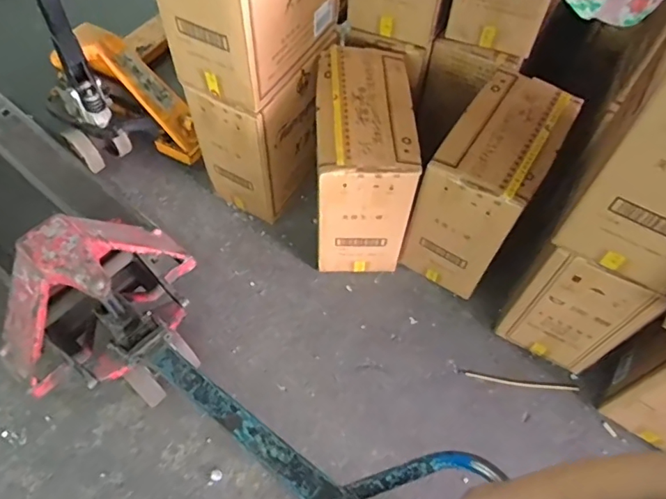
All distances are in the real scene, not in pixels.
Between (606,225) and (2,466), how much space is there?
161.6cm

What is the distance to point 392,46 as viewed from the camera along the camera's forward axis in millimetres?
1542

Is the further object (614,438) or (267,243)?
(267,243)

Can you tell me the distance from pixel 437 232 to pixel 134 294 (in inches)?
35.07

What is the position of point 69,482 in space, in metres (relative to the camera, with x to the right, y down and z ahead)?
(-0.700, 0.619, 1.315)

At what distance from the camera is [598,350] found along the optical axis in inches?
54.67

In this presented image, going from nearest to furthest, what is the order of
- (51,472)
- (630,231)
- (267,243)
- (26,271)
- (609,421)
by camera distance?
(630,231) → (26,271) → (51,472) → (609,421) → (267,243)

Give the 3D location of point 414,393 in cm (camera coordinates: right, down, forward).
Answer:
(24.3, 43.0, 148.1)

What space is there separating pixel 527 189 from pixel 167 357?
3.089 ft

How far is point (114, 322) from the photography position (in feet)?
3.832

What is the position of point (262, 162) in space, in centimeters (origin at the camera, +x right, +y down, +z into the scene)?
(-21.9, -27.2, 155.2)

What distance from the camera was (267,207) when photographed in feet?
5.649

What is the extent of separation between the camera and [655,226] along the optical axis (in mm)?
961

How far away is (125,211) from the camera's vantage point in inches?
62.34

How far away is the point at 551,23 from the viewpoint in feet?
4.827

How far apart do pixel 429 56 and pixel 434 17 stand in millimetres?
116

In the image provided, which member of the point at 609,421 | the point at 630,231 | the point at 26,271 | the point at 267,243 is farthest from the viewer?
the point at 267,243

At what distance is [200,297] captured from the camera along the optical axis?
1.623 meters

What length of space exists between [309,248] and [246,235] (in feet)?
0.844

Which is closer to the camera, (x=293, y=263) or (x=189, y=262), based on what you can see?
(x=189, y=262)

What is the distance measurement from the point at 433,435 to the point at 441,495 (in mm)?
181

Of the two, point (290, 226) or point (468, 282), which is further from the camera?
point (290, 226)

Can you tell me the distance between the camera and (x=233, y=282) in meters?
1.657
